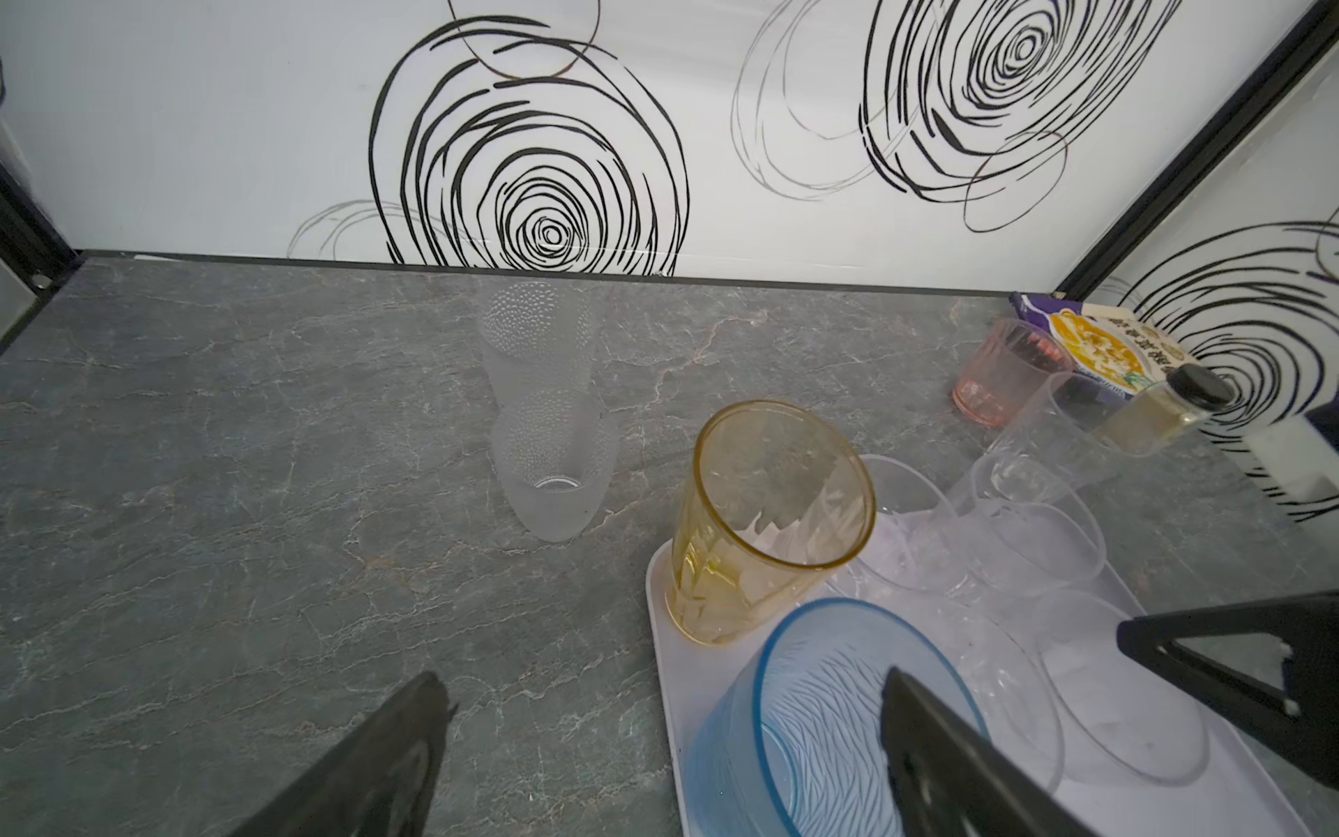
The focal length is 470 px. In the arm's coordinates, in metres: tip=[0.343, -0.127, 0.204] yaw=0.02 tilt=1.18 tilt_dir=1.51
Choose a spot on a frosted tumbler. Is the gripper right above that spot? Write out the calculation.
Frosted tumbler: at (788, 762)
Going straight down, the gripper lands at: (590, 796)
Gap right in the picture ≈ 0.107 m
Gap up in the picture ≈ 0.014 m
Picture right, in the arm's axes = (cos(yaw), sin(yaw)) = (cos(0.02), sin(0.02)) = (1.000, 0.020)
Picture up, in the arm's axes = (-sin(yaw), cos(yaw)) = (-0.020, 1.000)
Move = gap right · picture right + gap up · picture up = 0.107 · (1.000, 0.020) + 0.014 · (-0.020, 1.000) = (0.107, 0.016) m
Target = tip + move = (0.343, -0.127) + (0.107, 0.016) = (0.450, -0.111) m
Length of the move = √(0.107² + 0.016²) = 0.108 m
Lined up (within 0.02 m)? 0.108 ≥ 0.02, so no
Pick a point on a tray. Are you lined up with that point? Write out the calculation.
Tray: at (1188, 806)
Going straight down, the gripper lands at: (590, 796)
Gap right in the picture ≈ 0.369 m
Gap up in the picture ≈ -0.004 m
Picture right, in the arm's axes = (cos(yaw), sin(yaw)) = (cos(0.02), sin(0.02)) = (1.000, 0.020)
Picture up, in the arm's axes = (-sin(yaw), cos(yaw)) = (-0.020, 1.000)
Move = gap right · picture right + gap up · picture up = 0.369 · (1.000, 0.020) + (-0.004) · (-0.020, 1.000) = (0.369, 0.003) m
Target = tip + move = (0.343, -0.127) + (0.369, 0.003) = (0.712, -0.124) m
Length of the move = √(0.369² + 0.003²) = 0.369 m
Lined up (within 0.02 m)? 0.369 ≥ 0.02, so no
